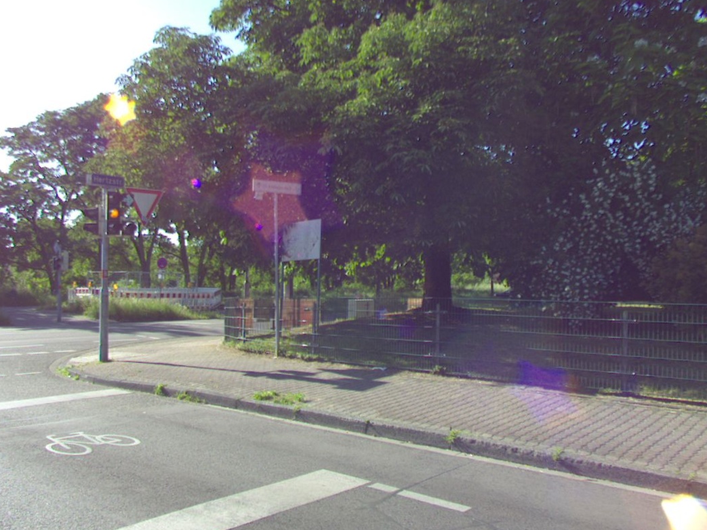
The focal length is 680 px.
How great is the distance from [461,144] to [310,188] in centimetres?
382

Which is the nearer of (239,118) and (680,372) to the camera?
(680,372)

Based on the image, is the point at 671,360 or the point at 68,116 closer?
the point at 671,360

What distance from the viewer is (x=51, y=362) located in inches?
444

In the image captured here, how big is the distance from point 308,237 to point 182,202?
3.71 m

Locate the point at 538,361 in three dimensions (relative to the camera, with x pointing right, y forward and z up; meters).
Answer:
(2.47, 9.20, -1.26)

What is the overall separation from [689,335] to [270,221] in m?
7.83

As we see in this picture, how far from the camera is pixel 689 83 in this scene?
38.2 ft

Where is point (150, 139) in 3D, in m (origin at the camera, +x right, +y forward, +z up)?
(-4.45, 14.55, 2.65)

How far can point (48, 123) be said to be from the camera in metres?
45.1

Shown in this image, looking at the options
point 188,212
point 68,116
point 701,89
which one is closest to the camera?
point 701,89

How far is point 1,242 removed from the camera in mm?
48202

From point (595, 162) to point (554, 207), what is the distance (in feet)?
3.99

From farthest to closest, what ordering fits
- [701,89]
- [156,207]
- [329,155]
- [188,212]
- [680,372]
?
[188,212] > [329,155] > [156,207] > [701,89] > [680,372]

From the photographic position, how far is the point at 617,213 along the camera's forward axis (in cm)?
1143

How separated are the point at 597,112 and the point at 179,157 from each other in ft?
28.6

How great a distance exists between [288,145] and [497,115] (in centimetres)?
418

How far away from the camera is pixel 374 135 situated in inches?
478

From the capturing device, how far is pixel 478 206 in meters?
12.0

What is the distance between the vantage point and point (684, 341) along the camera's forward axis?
9.55 metres

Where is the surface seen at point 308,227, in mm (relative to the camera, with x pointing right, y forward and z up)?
(-930, 13630, 739)

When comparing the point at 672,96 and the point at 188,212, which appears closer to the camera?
the point at 672,96

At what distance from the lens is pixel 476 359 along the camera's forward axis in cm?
937
